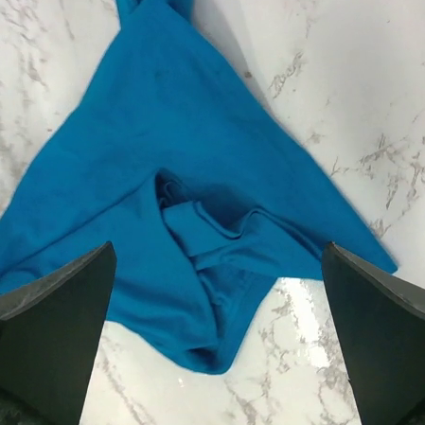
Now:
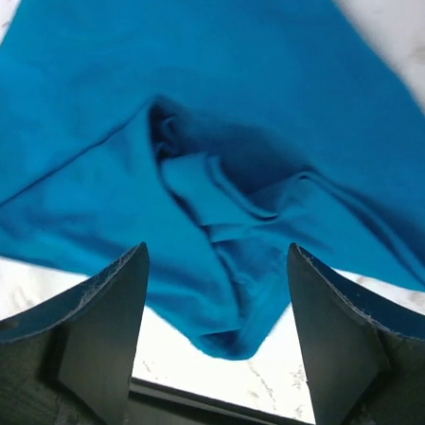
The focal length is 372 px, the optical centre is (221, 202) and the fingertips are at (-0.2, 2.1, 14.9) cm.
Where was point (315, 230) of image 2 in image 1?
[266, 249]
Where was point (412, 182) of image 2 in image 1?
[320, 210]
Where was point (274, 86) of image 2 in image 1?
[234, 158]
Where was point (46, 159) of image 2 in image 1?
[74, 218]
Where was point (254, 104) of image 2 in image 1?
[222, 170]
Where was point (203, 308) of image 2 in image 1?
[188, 325]
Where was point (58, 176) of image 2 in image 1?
[80, 232]
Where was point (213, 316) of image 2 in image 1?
[196, 332]
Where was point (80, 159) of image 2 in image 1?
[99, 217]
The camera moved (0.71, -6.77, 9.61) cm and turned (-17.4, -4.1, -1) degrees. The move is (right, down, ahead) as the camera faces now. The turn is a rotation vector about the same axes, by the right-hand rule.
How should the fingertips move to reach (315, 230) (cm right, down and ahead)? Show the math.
Same point in image 1: (266, 249)
Lens distortion: small
Corrected for the turn = (266, 249) rotated by (17.4, 4.1, 1) degrees = (294, 136)
Parallax in y = 136 - 230 = -94 px
Pixels from centre = 136 - 202 = -66 px
Depth = (focal length * move down - pixels from centre * move ahead) / parallax = (372 * (-6.77) - (-66) * 9.61) / (-94) = (-2518.44 - (-634.26)) / (-94) = -1884.18 / (-94) = 20.0 cm
Right of the camera = (x - centre x) * depth / focal length = (315 - 221) * 20.0 / 372 = 5.1 cm
Down from the camera = (y - centre y) * depth / focal length = (230 - 202) * 20.0 / 372 = 1.5 cm
From the fingertips = (right, down, depth) - fingertips = (5.1, 1.5, 20.0) - (-0.2, 2.1, 14.9) = (5.3, -0.6, 5.1) cm
Between the fingers? no
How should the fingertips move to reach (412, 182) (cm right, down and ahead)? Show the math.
Same point in image 1: (320, 210)
Lens distortion: small
Corrected for the turn = (320, 210) rotated by (17.4, 4.1, 1) degrees = (355, 95)
Parallax in y = 95 - 182 = -87 px
Pixels from centre = 95 - 202 = -107 px
Depth = (focal length * move down - pixels from centre * move ahead) / parallax = (372 * (-6.77) - (-107) * 9.61) / (-87) = (-2518.44 - (-1028.27)) / (-87) = -1490.17 / (-87) = 17.1 cm
Right of the camera = (x - centre x) * depth / focal length = (412 - 221) * 17.1 / 372 = 8.8 cm
Down from the camera = (y - centre y) * depth / focal length = (182 - 202) * 17.1 / 372 = -0.9 cm
From the fingertips = (right, down, depth) - fingertips = (8.8, -0.9, 17.1) - (-0.2, 2.1, 14.9) = (9.0, -3.0, 2.2) cm
Between the fingers? no
